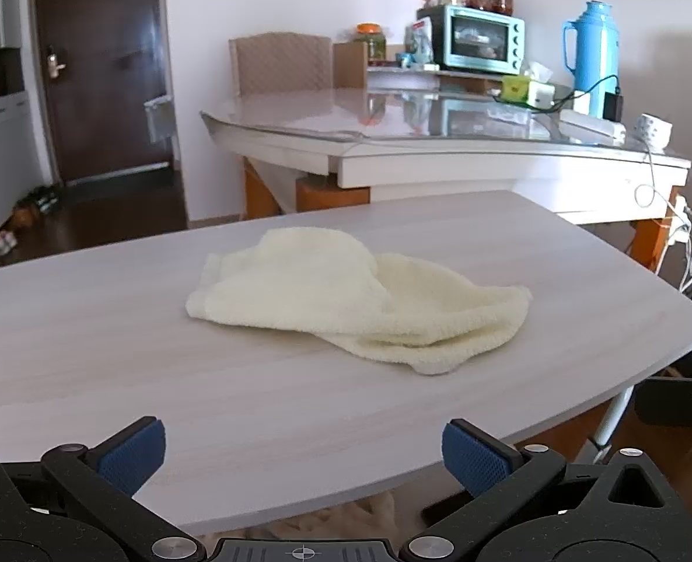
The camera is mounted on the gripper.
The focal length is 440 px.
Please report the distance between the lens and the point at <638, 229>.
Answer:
969 mm
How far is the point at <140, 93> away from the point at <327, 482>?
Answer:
3429 mm
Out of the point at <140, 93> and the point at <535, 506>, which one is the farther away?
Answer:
The point at <140, 93>
